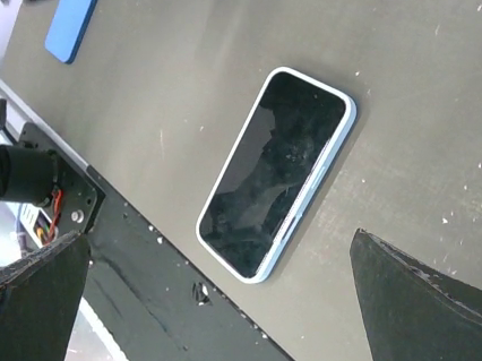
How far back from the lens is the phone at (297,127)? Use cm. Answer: 31.1 centimetres
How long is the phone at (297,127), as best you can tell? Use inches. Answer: 6.0 inches
